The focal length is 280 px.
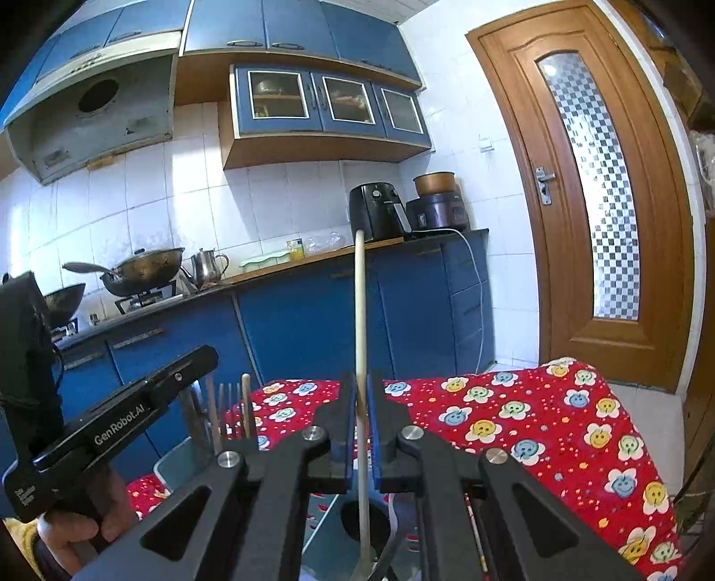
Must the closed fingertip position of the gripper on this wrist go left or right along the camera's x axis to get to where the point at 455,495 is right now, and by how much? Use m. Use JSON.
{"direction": "right", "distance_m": 0.024}

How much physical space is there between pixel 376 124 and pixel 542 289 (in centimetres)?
114.8

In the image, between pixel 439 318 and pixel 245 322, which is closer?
pixel 245 322

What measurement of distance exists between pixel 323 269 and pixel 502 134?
1.131 meters

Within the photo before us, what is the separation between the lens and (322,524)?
0.360 feet

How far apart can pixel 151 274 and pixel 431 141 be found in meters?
1.543

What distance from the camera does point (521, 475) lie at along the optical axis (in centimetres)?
5.8

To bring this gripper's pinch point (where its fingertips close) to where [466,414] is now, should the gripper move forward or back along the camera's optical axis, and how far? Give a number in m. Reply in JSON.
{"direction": "forward", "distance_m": 0.164}

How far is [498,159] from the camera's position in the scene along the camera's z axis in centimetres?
109.2

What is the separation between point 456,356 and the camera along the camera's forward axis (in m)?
1.243

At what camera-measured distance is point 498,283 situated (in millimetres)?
1343

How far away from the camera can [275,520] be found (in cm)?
4.8

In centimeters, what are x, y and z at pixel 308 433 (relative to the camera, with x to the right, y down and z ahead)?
(-1.6, 4.0, 8.2)

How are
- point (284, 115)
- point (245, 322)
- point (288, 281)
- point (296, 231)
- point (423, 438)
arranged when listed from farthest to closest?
point (296, 231)
point (284, 115)
point (288, 281)
point (245, 322)
point (423, 438)

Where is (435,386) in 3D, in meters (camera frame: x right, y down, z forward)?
(0.110, 0.109, 0.375)

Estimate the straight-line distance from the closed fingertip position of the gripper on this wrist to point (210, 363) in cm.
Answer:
11.1

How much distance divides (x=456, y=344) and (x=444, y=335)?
10.7cm

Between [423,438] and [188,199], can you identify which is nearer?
[423,438]

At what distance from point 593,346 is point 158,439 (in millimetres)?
1738

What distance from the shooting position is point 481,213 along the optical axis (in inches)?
50.91

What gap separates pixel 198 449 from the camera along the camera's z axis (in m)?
0.167

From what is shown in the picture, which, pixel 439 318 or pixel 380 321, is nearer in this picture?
pixel 380 321

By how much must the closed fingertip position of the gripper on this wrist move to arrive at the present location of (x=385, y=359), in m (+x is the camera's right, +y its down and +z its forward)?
(0.096, 0.139, 0.843)

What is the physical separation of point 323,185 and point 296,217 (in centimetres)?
24.1

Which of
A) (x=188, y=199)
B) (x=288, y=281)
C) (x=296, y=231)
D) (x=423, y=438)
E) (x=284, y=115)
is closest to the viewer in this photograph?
(x=423, y=438)

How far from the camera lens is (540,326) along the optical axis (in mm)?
1184

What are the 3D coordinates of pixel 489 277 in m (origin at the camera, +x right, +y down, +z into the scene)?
(0.712, -0.181, 1.371)
